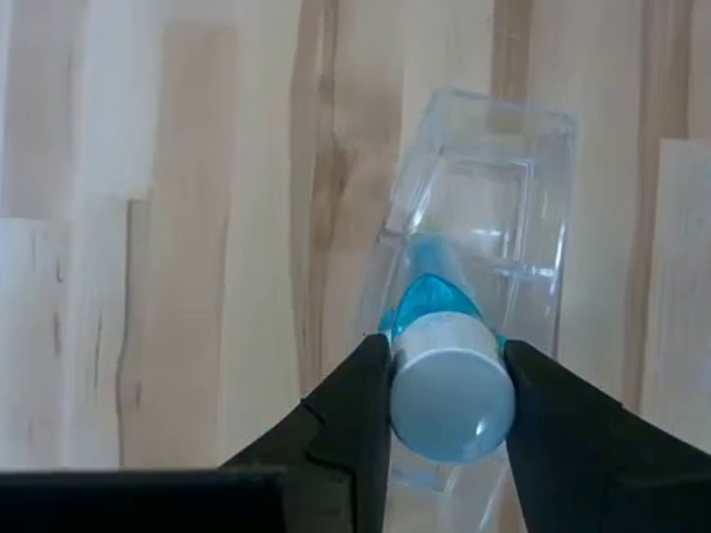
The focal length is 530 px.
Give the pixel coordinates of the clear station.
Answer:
(498, 215)

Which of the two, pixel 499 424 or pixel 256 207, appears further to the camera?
pixel 256 207

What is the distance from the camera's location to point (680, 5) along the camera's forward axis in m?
0.245

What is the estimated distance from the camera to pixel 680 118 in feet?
0.798

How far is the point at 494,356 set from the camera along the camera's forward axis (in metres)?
0.091

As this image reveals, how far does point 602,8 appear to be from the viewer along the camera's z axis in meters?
0.249

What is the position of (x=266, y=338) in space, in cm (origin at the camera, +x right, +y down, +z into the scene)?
(-4.3, 3.5, 26.2)

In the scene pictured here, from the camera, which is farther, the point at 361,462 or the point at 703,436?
the point at 703,436

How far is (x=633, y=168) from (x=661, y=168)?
0.013 meters

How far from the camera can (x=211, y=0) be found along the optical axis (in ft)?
0.889

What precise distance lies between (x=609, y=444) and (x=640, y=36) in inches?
9.98

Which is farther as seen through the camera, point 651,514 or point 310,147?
point 310,147

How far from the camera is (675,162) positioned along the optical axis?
243 mm

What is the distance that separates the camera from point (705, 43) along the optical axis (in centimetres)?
24.3

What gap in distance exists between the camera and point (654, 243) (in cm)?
24.2

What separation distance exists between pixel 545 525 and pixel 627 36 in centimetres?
25.2

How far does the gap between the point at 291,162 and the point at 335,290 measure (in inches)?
2.63

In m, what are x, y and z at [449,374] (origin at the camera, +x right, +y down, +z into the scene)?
(0.016, 0.018, 0.088)
